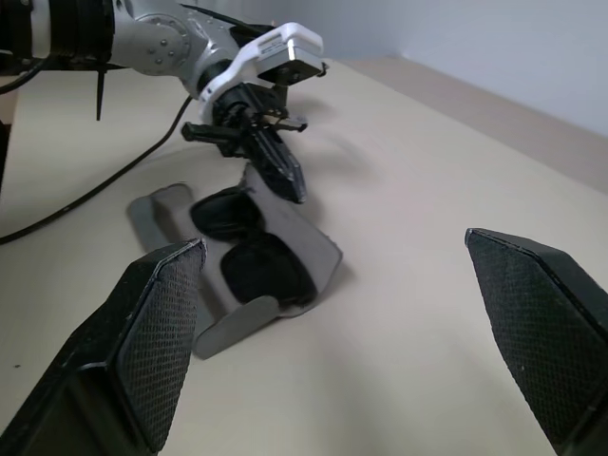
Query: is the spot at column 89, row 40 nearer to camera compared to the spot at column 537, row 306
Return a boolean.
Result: false
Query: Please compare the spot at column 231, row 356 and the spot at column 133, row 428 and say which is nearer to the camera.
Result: The closer one is the spot at column 133, row 428.
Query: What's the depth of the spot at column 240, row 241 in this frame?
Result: The spot at column 240, row 241 sits about 28.2 cm away.
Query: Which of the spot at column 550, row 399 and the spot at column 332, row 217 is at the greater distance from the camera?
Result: The spot at column 332, row 217 is farther.
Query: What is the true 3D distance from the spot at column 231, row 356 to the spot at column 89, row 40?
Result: ~24.3 cm
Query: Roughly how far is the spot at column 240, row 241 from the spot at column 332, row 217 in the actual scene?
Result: Roughly 9.5 cm in a straight line.
